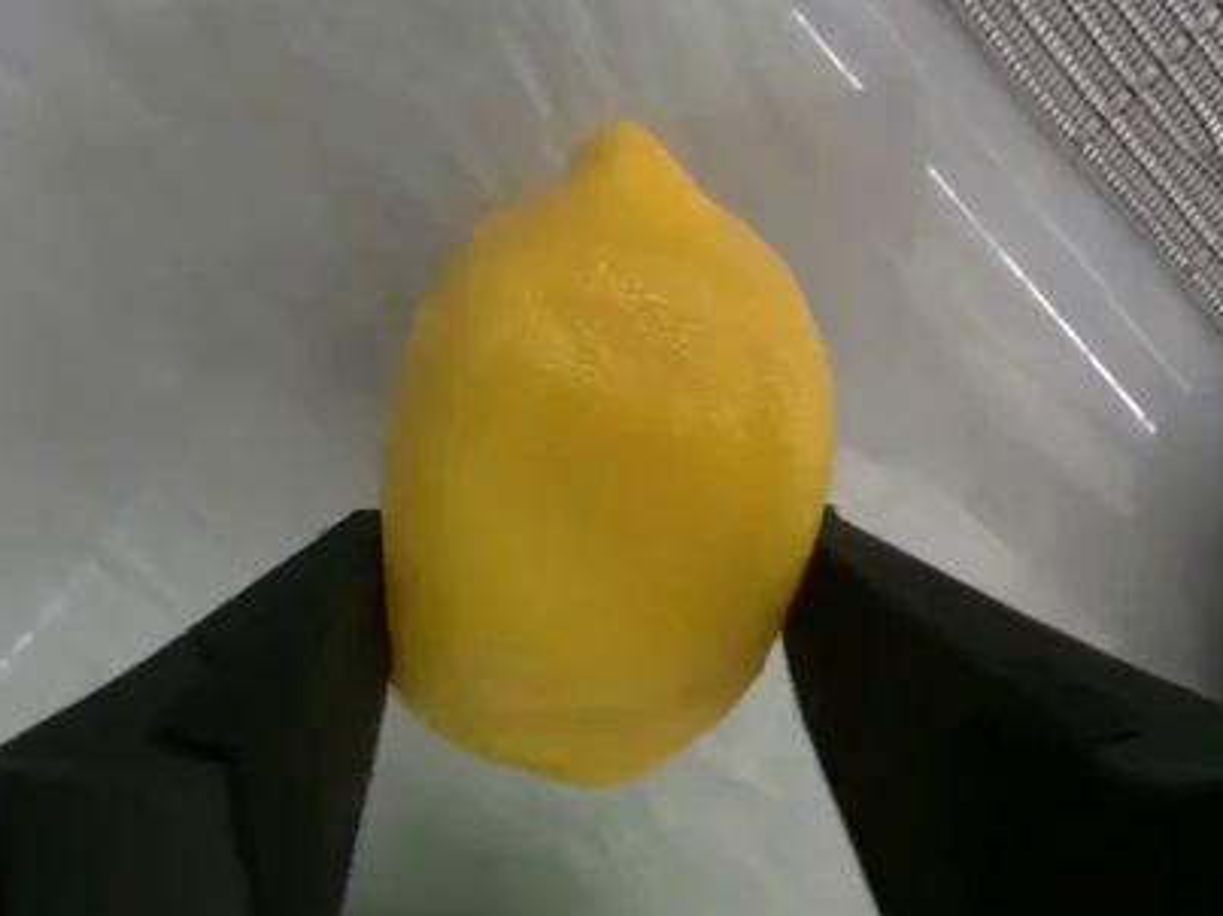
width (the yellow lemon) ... 42 mm.
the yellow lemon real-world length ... 61 mm.
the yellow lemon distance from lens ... 90 mm.
